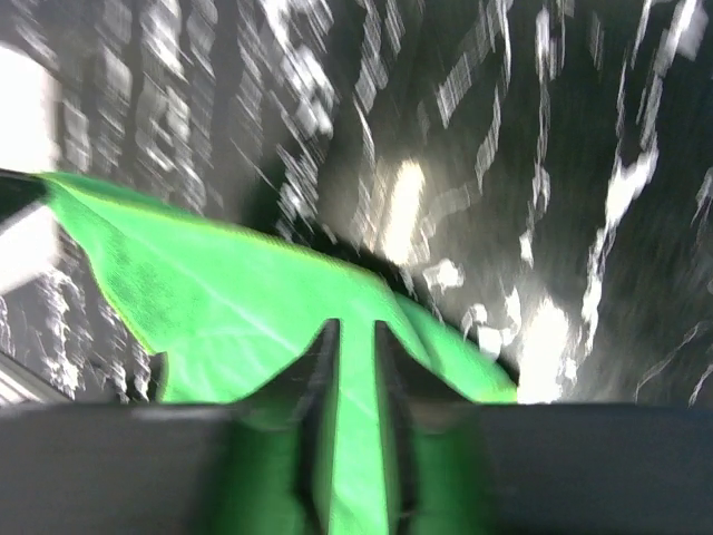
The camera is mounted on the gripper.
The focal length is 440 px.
**Question:** Depth comparison between the point at <95, 18> and the point at <443, 304>: which is farther?
**Answer:** The point at <95, 18>.

**Question:** Determine the distance from the point at <300, 379> to the point at <416, 116>. Use centimeters.
**Answer:** Approximately 19.8 cm.

**Question:** What distance is the point at <505, 202> from the camera at, in centimeters?
**Answer:** Approximately 23.8 cm.

